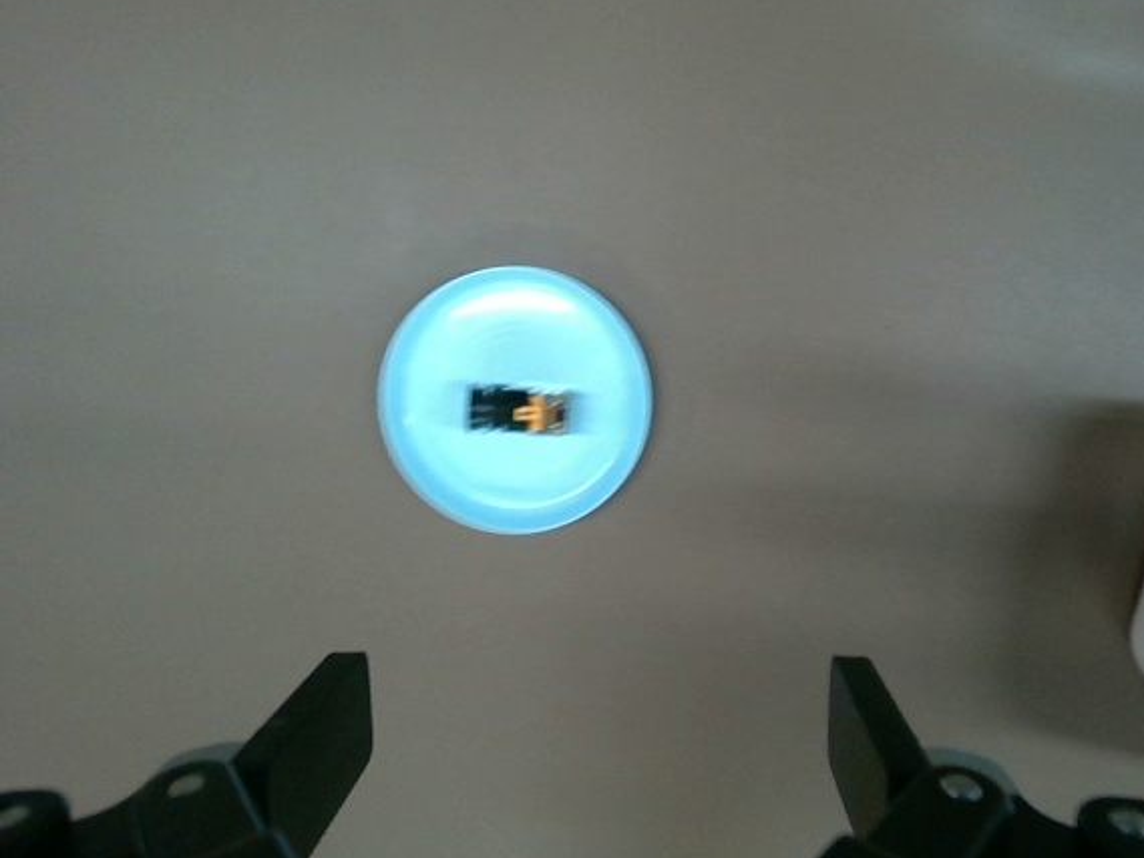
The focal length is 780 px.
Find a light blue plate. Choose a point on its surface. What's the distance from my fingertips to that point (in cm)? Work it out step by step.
Where the fingertips would meet: at (600, 699), depth ≈ 16.4 cm
Light blue plate: at (519, 326), depth ≈ 54.3 cm
Forward = object depth - fingertip depth = 54.3 - 16.4 = 37.9 cm
Right of the fingertips ≈ -8.0 cm
Down from the fingertips ≈ -11.7 cm
Distance = √(forward² + right² + down²) = √(37.9² + (-8.0)² + (-11.7)²) = 40.5 cm
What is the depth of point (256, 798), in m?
0.11
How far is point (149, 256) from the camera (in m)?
0.55
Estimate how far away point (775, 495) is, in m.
0.56
